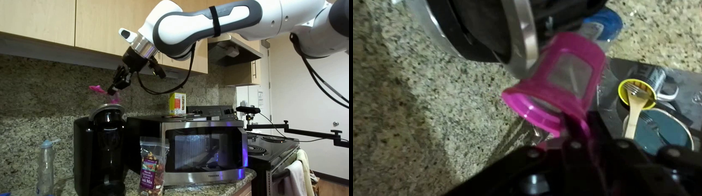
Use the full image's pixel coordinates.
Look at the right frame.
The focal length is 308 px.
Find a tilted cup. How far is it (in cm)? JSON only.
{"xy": [547, 85], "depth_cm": 15.6}
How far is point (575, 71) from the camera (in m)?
0.165
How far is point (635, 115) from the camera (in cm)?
77.2
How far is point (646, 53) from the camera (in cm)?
58.2
